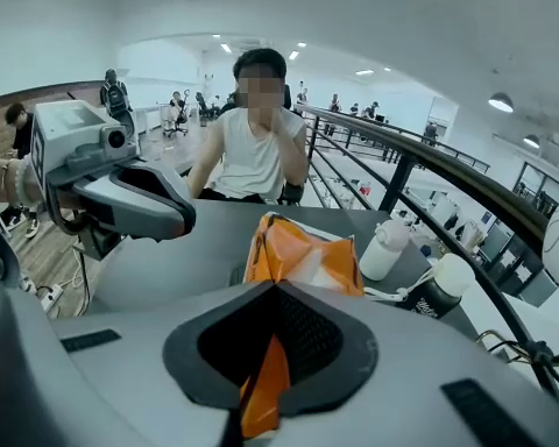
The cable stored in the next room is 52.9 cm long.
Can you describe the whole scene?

A gripper reaches over a dark table toward an orange package, with a second gripper device on the left and two bottles on the right. A person in a white sleeveless top sits across the table with a hand raised to their face. Behind them is a bright indoor space with dark railings, and more people are in the background.

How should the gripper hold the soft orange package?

Gently, without squeezing too hard.

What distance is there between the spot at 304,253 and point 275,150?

~685 mm

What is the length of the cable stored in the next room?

The cable is 52.9 cm long.

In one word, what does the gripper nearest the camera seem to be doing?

Grasping

